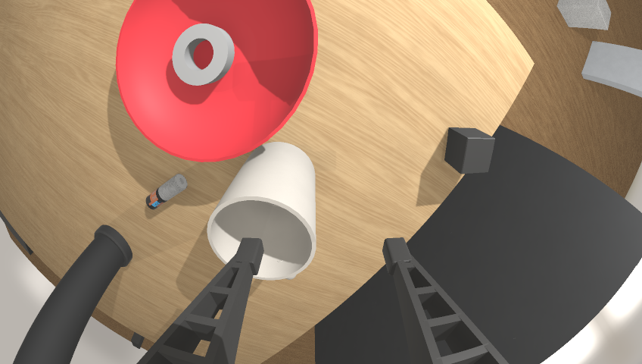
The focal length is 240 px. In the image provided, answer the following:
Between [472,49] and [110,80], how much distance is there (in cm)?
43.6

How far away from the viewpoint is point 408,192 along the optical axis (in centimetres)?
27.7

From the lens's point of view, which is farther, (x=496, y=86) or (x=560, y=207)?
(x=560, y=207)

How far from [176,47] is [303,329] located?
20.25 inches

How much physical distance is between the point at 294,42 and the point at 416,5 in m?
0.13

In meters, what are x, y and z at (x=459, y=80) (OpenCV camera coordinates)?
(0.154, -0.113, 0.213)

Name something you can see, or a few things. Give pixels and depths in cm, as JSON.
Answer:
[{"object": "battery", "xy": [166, 191], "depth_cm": 24.4}, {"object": "mug", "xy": [272, 224], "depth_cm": 24.5}, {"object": "bowl", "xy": [229, 101], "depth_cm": 21.6}, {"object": "cube", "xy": [469, 150], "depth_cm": 20.8}]

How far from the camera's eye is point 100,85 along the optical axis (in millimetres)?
193

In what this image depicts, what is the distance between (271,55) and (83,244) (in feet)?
1.87

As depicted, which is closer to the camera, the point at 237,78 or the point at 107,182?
the point at 237,78

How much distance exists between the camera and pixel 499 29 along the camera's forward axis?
18.0 cm

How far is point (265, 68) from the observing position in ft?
0.67

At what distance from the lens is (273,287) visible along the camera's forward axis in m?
0.35

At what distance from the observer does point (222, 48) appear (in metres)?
0.18

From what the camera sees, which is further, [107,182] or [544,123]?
[544,123]

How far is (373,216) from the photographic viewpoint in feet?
0.96

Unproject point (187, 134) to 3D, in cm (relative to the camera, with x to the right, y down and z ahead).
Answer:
(-13.5, -4.8, 20.8)

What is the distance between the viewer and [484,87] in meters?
0.21
